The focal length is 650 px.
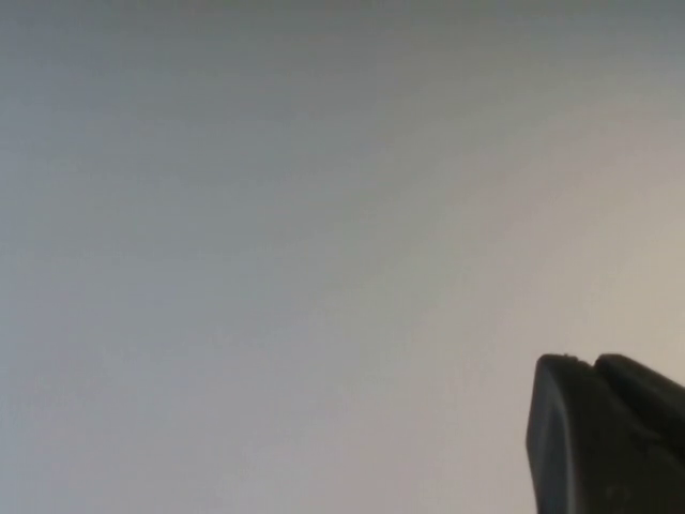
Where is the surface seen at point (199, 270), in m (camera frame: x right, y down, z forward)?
(-0.109, 0.005, 0.489)

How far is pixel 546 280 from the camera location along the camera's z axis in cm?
52.6

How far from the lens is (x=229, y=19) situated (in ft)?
1.74

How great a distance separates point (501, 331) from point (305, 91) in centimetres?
24.8

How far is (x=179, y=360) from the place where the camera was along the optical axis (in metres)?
0.47

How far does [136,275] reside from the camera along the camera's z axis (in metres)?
0.48

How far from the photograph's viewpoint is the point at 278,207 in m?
0.51

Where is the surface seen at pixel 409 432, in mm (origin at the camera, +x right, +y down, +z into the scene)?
(48, 126, 487)

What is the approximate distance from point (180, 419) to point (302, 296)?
4.90 inches

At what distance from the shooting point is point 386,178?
524mm

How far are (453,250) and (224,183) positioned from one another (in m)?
0.19

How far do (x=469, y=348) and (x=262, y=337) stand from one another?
6.29 inches

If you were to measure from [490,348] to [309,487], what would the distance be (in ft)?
0.57

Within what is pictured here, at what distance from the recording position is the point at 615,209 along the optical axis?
0.55m

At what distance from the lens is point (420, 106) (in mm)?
540

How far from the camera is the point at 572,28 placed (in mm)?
575

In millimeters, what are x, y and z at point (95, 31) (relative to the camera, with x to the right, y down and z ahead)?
(-194, -181, 513)
